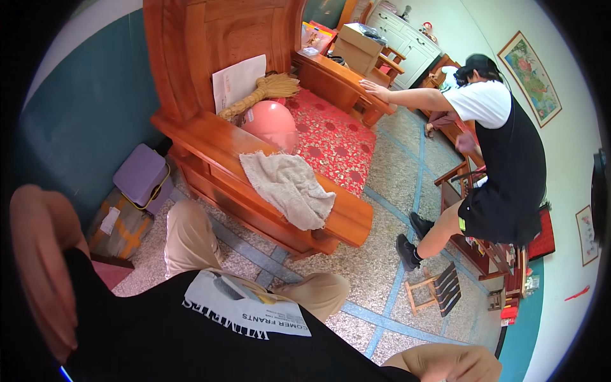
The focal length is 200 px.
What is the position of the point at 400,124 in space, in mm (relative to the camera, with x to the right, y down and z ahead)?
(987, -778, 1809)

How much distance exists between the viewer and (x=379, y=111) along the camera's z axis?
84.6 centimetres

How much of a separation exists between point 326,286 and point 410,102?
2.643 feet

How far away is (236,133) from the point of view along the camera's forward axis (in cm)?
45.5

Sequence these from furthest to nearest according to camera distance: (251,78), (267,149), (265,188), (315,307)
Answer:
(251,78), (315,307), (267,149), (265,188)

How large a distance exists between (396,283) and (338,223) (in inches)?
37.09

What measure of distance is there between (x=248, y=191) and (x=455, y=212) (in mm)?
908

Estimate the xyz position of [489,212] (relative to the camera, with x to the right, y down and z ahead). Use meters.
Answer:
(0.714, 0.056, 0.517)

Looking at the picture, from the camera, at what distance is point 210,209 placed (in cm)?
93.6

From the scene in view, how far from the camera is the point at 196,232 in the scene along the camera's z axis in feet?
1.63

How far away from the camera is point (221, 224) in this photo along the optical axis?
3.039ft

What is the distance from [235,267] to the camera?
2.856 ft

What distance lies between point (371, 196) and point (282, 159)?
1000 mm

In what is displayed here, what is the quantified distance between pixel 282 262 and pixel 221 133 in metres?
0.72

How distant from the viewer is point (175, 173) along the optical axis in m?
0.94

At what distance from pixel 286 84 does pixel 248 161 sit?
18.71 inches

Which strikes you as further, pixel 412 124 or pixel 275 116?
pixel 412 124

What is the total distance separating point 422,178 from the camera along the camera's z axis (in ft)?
5.19

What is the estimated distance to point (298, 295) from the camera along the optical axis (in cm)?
56.8

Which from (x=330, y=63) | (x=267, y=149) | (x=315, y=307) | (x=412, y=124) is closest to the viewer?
(x=267, y=149)

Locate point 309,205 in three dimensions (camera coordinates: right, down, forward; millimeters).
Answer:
(4, 18, 441)

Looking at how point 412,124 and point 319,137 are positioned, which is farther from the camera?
point 412,124

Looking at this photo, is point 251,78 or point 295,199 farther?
point 251,78
